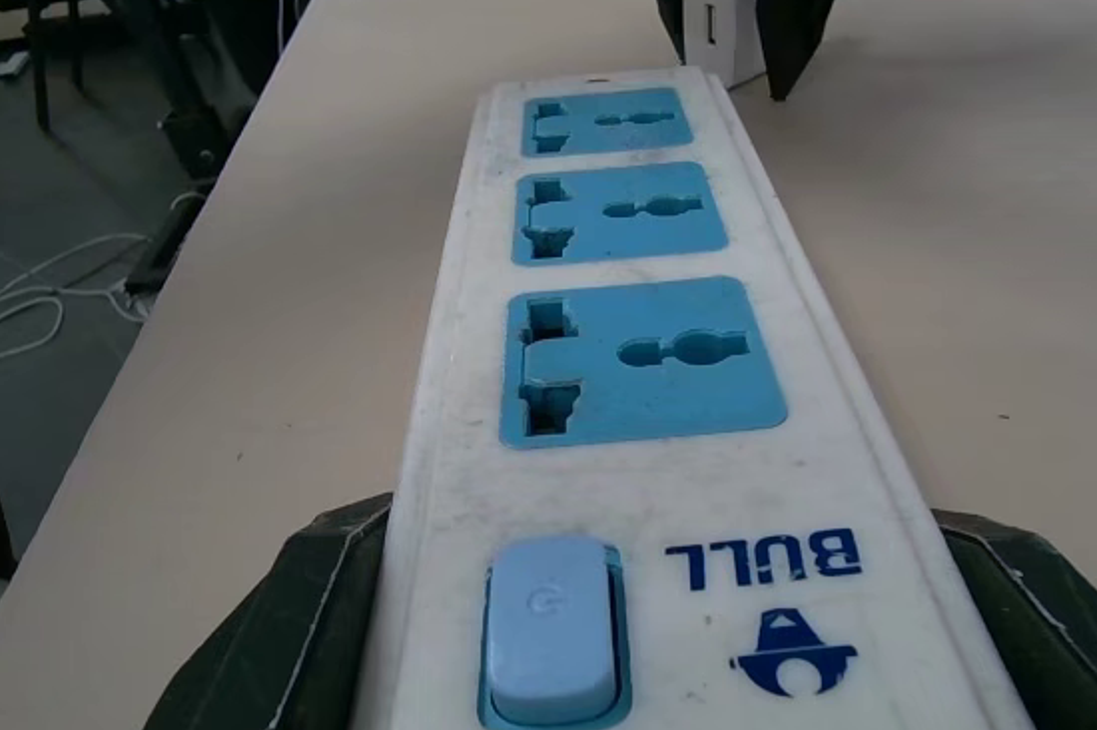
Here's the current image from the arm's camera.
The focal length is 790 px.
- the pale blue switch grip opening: 0.4 inches
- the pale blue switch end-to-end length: 0.6 inches
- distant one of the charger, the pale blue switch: The charger
